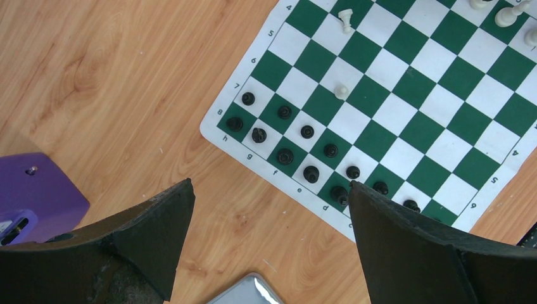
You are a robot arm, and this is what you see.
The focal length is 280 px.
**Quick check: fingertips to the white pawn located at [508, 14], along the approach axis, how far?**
~22.1 cm

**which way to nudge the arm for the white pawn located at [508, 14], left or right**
right

